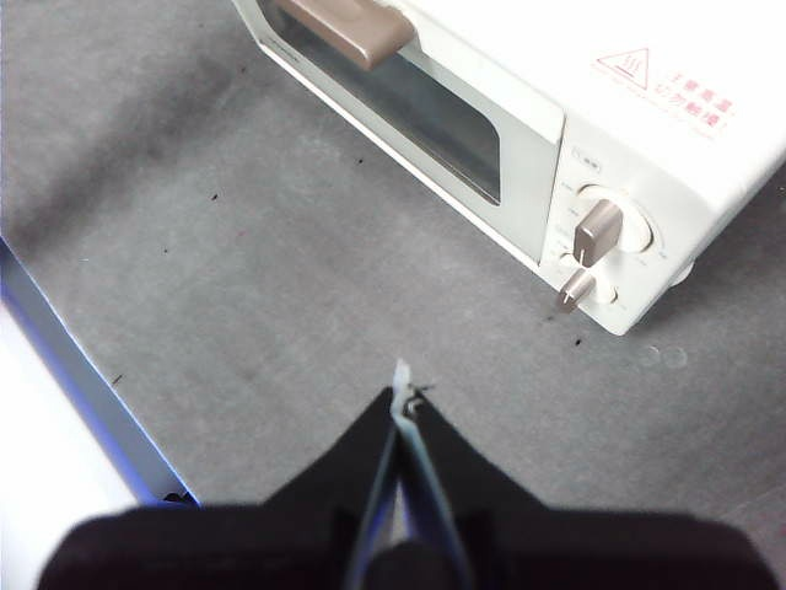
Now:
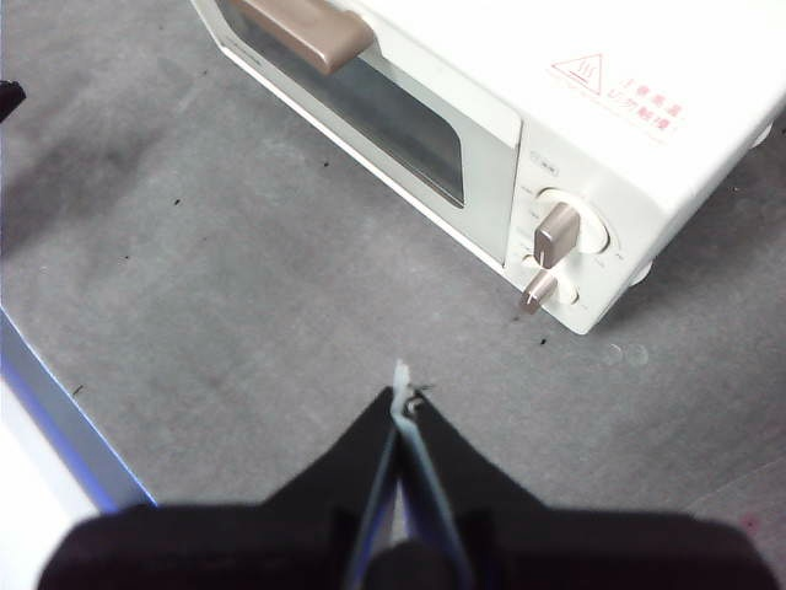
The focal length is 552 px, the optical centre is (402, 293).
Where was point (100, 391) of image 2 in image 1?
[138, 381]
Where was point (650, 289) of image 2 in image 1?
[690, 290]
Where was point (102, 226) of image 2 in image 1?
[143, 220]
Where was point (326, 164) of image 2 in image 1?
[361, 160]
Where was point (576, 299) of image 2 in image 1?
[615, 299]
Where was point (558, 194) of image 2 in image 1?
[600, 191]
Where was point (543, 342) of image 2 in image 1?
[578, 342]
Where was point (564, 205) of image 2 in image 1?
[606, 203]
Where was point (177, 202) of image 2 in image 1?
[215, 197]
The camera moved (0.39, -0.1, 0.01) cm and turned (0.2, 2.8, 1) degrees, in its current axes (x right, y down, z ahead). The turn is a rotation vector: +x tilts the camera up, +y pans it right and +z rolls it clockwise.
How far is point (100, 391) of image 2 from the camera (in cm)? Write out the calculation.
Same point in image 1: (138, 381)
Lens distortion: small
Without the rotation = (138, 381) rotated by (-0.2, -2.8, -1) degrees = (106, 390)
Disparity in x = 106 - 100 = 6 px, too small to triangulate
Depth by eye ~ 40.0 cm
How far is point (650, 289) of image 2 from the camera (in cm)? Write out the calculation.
Same point in image 1: (690, 290)
Lens distortion: small
Without the rotation = (690, 290) rotated by (-0.2, -2.8, -1) degrees = (656, 287)
Disparity in x = 656 - 650 = 6 px, too small to triangulate
Depth by eye ~ 37.8 cm
